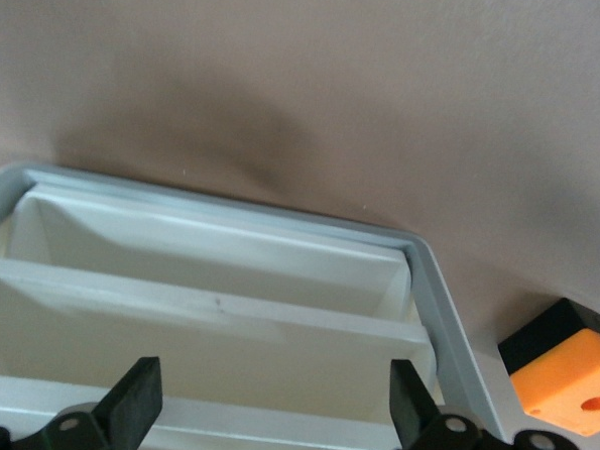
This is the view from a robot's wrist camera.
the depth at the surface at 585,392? Measured from the camera, the surface at 585,392 is 11.3 inches away.
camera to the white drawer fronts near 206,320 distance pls The distance between the lens and the white drawer fronts near 206,320 is 8.2 inches.
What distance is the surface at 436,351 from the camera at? From the viewpoint of this photo, the surface at 436,351 is 8.7 inches away.
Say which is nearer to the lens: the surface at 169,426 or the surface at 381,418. Comparing how far the surface at 169,426 and the surface at 381,418 are from the camera, the nearer is the surface at 169,426.
